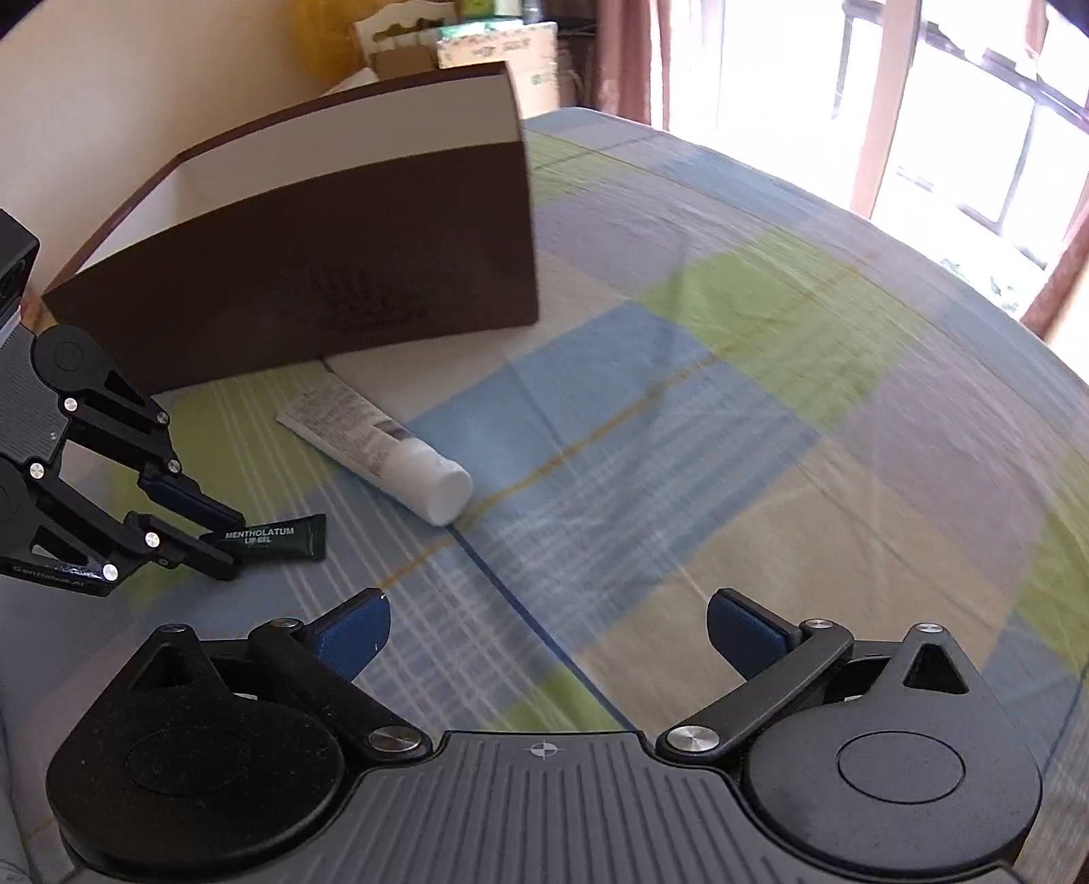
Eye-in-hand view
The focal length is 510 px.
The larger white tube has a width of 0.031 m.
The distance from the tall brown box at [306, 285] to the checked tablecloth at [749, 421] is 0.253 m.
The tall brown box has a depth from the camera of 0.253 m.
